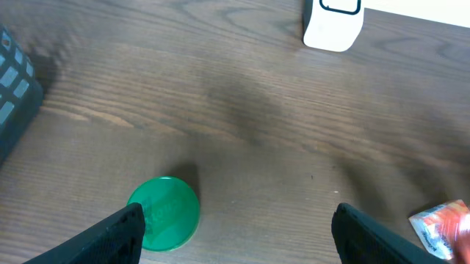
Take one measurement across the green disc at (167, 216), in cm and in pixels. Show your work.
Actual span ≈ 6.3 cm
Opposite edges: (154, 178), (178, 247)
Span in pixels = sqrt((178 - 154)^2 + (247 - 178)^2) = 73 px
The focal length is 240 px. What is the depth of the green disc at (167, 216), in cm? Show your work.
Depth = focal length * actual span / span in pixels = 240 * 6.3 / 73 = 20.7 cm
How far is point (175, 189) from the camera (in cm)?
21.9
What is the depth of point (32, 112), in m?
0.305
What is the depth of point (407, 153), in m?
0.369
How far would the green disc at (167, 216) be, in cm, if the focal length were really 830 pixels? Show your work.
Depth = focal length * actual span / span in pixels = 830 * 6.3 / 73 = 71.6 cm
